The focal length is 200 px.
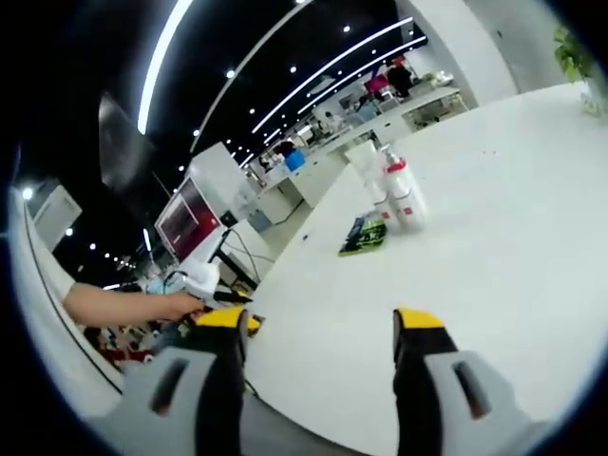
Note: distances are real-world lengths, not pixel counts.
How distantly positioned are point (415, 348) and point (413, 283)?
0.225m

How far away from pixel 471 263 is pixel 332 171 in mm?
2746

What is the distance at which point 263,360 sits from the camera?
0.302 m

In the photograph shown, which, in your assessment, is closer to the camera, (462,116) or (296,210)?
(462,116)

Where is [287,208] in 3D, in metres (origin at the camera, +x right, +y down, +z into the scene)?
(-0.622, -0.279, 3.966)

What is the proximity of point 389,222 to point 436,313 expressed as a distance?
0.208 m

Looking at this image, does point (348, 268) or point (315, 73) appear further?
point (315, 73)

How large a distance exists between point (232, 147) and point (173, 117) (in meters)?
2.723

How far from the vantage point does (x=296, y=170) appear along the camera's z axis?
3.052 m

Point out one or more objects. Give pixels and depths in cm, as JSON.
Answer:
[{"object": "leaflet", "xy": [363, 234], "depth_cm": 45.7}, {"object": "bottles", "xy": [391, 186], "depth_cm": 33.1}]

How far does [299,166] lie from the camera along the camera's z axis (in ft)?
10.294

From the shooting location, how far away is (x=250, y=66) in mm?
2541

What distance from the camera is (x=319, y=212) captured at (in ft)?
2.557

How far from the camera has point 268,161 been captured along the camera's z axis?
5.013 metres

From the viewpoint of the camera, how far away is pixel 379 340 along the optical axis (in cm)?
22.2

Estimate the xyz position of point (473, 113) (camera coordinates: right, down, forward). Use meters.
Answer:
(0.741, -0.520, 0.623)

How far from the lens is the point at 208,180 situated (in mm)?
4015

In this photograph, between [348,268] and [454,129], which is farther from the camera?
[454,129]
